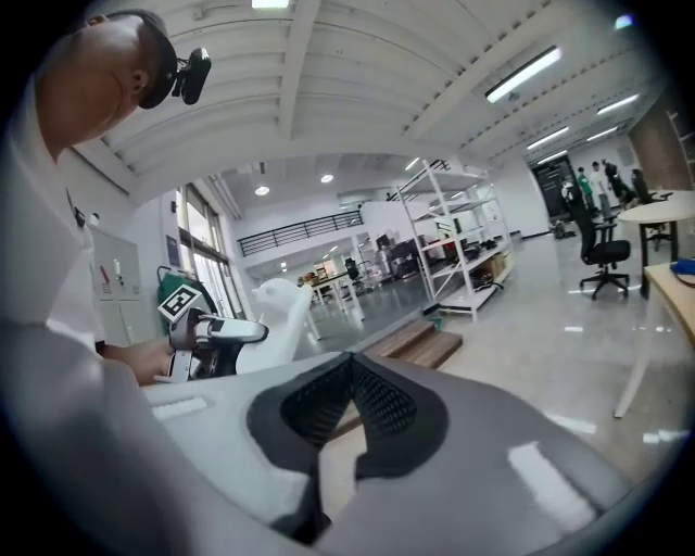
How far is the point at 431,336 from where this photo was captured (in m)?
1.554

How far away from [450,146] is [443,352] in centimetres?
378.9

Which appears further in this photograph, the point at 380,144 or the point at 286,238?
the point at 286,238

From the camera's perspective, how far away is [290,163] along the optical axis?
4.851 meters

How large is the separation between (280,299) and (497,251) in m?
2.877

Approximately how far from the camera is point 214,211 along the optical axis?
14.404ft

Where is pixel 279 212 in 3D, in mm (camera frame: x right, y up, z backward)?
(-3109, 2732, -6323)

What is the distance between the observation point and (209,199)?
3.746m

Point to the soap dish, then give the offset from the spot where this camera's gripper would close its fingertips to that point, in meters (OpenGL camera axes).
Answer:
[276,316], offset (-0.099, -0.001, -0.105)

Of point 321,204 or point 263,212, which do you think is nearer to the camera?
point 263,212

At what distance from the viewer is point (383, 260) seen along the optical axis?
4.824m

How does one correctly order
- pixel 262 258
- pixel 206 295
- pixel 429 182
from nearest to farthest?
pixel 206 295, pixel 429 182, pixel 262 258

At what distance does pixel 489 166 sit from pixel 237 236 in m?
8.983

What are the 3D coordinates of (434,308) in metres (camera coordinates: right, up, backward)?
(1.012, -0.395, -1.920)

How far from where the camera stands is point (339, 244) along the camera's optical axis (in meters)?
7.047

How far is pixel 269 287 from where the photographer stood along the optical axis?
20.6 cm

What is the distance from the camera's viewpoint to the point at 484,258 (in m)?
1.755

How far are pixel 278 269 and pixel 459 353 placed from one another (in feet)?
22.703
